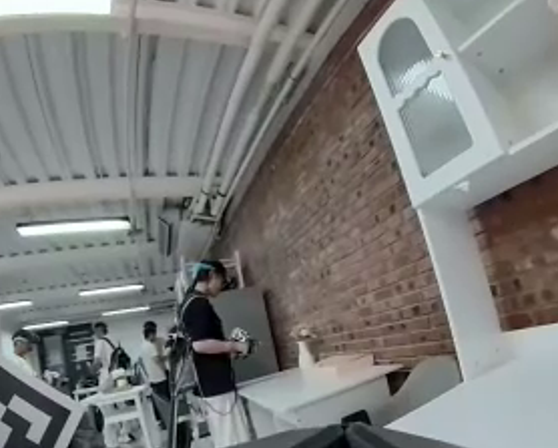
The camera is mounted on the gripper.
Operator: How far is the surface at (336, 171) from where the picture was taken?
A. 3.2 metres
B. 1.7 metres
C. 6.0 metres
D. 0.9 metres
Robot: B
Operator: Less than 2 metres from the camera: is that where the surface at (239, 221) is?
A. Yes
B. No
Robot: B
Operator: dist the surface at (336, 171) to the surface at (302, 332)?
A. 2.1 metres
B. 0.3 metres
C. 0.5 metres
D. 1.0 metres
Robot: D
Operator: How far is the surface at (239, 221) located from the surface at (356, 55)?
A. 2.2 metres
B. 1.1 metres
C. 4.3 metres
Robot: A
Operator: I want to know how far the surface at (356, 55) is from the camera.
A. 2.7 metres
B. 1.6 metres
Robot: B
Operator: Please compute the straight-line distance between the surface at (229, 215) and the surface at (247, 65).
A. 2.2 metres
B. 5.0 metres
C. 7.6 metres
D. 3.3 metres
Robot: A
Operator: Where along the depth axis is the surface at (302, 332), counting from the camera?
A. 1.9 metres
B. 1.1 metres
C. 0.3 metres
D. 0.6 metres
Robot: A
